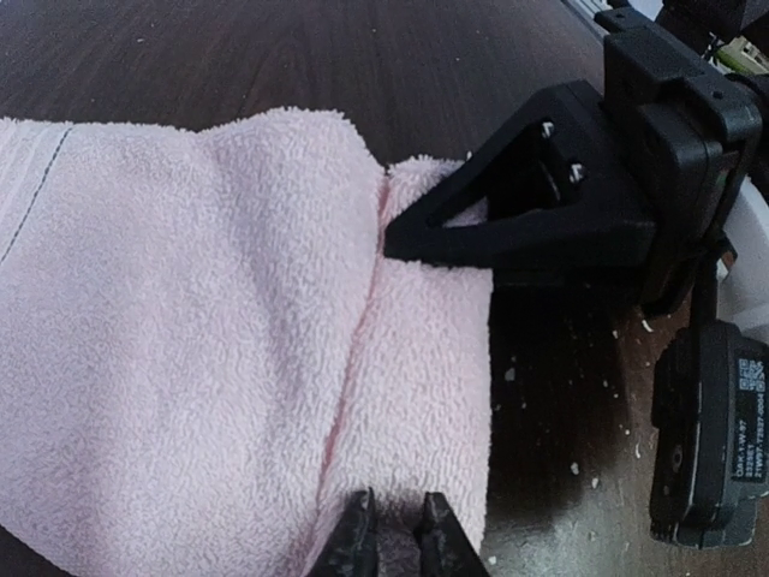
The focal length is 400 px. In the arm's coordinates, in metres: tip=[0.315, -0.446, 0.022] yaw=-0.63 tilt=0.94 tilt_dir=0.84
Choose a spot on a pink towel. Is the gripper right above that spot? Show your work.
Pink towel: at (222, 366)
Going straight down, the gripper lands at: (399, 510)
Offset right in the picture ≈ -0.049 m
Offset up in the picture ≈ 0.035 m
Picture right, in the arm's axes = (cos(yaw), sin(yaw)) = (cos(-0.63), sin(-0.63)) = (0.808, -0.589)
Picture up, in the arm's axes = (-sin(yaw), cos(yaw)) = (0.589, 0.808)
Move = offset right · picture right + offset up · picture up = -0.049 · (0.808, -0.589) + 0.035 · (0.589, 0.808) = (-0.019, 0.057) m
New position = tip + move = (0.315, -0.446) + (-0.019, 0.057) = (0.296, -0.389) m
Length of the move = √((-0.019)² + 0.057²) = 0.060 m
Lined up (within 0.02 m)? 0.060 ≥ 0.02, so no
